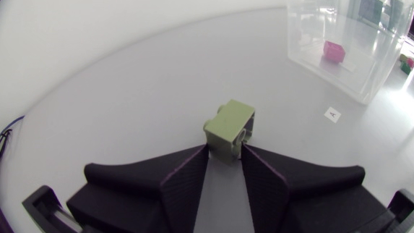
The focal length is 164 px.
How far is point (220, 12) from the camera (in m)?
0.429
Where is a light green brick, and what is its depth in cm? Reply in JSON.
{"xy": [231, 127], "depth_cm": 9.4}
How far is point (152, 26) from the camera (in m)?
0.330
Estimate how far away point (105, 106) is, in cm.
16.3
